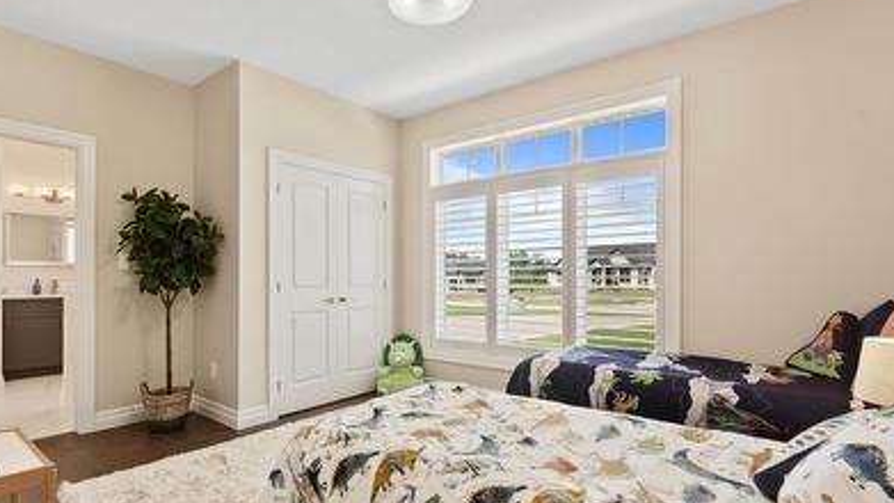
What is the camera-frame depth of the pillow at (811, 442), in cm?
117.2
